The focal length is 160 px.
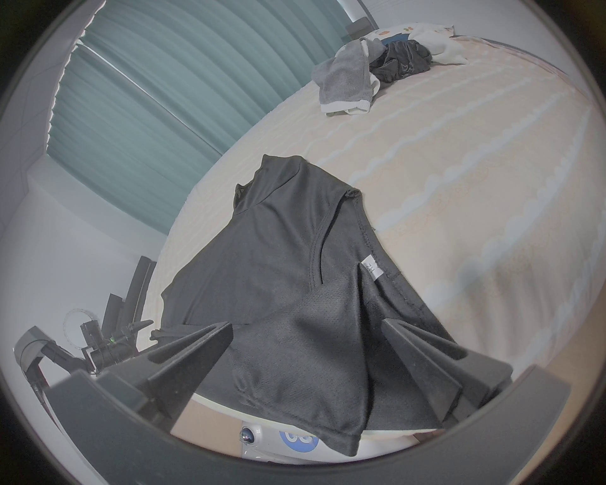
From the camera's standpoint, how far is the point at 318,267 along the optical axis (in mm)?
154

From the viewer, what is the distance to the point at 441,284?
9.1 cm

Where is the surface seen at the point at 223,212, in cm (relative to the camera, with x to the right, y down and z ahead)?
(-21.1, -8.1, 40.9)

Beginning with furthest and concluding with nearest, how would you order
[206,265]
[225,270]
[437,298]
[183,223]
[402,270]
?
[183,223]
[206,265]
[225,270]
[402,270]
[437,298]

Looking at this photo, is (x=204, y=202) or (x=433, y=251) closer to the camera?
(x=433, y=251)

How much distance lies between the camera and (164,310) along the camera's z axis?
0.382 meters

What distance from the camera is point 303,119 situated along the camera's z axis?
1.354 ft

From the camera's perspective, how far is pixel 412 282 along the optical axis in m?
0.104

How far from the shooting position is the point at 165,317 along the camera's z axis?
35.0 cm

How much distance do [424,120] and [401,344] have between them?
0.267m

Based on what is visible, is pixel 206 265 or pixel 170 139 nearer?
pixel 206 265

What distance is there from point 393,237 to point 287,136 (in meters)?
0.420

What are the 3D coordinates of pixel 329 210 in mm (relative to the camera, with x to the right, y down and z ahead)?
(29, -36, 177)

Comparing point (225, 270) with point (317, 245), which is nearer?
point (317, 245)

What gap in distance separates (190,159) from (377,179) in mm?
1881

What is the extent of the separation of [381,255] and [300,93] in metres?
1.060

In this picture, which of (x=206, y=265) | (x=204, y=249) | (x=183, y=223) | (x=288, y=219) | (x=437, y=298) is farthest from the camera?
(x=183, y=223)

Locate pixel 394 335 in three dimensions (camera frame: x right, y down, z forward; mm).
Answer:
(49, 50, 74)

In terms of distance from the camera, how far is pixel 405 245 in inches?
4.71

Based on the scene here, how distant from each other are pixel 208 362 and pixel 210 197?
2.212 ft

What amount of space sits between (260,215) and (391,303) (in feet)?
0.763

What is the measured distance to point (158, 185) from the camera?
4.849ft

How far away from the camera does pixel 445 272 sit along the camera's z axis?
92 millimetres
